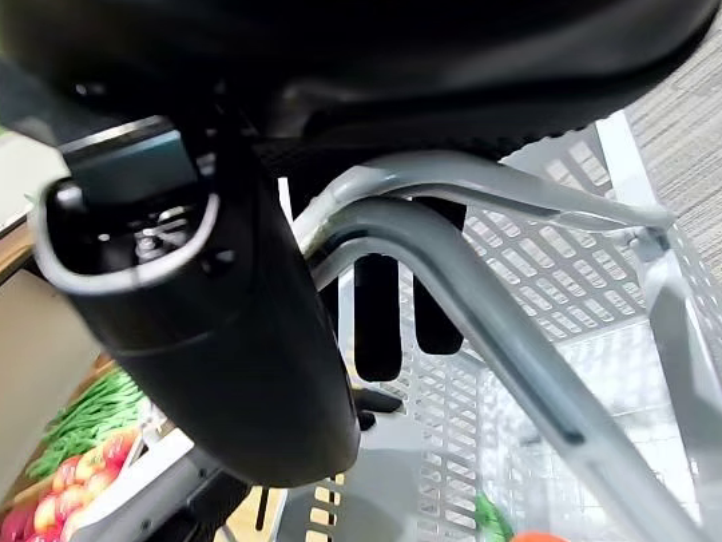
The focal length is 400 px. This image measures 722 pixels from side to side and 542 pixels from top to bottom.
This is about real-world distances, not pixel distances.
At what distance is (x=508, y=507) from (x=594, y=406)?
1.096 feet

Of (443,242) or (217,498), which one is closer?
(443,242)

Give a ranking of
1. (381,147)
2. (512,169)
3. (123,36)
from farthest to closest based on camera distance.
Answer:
(512,169) → (381,147) → (123,36)

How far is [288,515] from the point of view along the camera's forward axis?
10.91 inches

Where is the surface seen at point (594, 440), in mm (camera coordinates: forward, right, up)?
(77, 44, -32)

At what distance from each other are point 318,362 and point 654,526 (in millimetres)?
77

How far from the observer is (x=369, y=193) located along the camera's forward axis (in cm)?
8.5

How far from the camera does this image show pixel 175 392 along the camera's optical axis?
0.059m

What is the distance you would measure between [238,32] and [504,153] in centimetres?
4.8

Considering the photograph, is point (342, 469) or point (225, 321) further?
point (342, 469)

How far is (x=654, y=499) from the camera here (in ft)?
0.262

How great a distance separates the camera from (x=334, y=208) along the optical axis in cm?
8.5

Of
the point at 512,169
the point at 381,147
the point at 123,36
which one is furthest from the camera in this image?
the point at 512,169

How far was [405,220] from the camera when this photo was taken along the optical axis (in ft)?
0.264

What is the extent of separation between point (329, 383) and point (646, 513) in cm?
6.9

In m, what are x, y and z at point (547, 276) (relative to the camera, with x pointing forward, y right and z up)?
(0.344, 0.155, -0.005)

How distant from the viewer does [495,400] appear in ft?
1.345

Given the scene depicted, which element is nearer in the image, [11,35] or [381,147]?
[11,35]

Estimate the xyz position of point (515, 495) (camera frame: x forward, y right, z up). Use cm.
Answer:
(34.9, 13.6, -19.8)

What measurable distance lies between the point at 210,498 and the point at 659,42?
24.1 cm

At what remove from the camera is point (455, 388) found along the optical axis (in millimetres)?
409

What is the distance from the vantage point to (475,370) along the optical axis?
0.433 m

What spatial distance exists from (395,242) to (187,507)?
198 millimetres
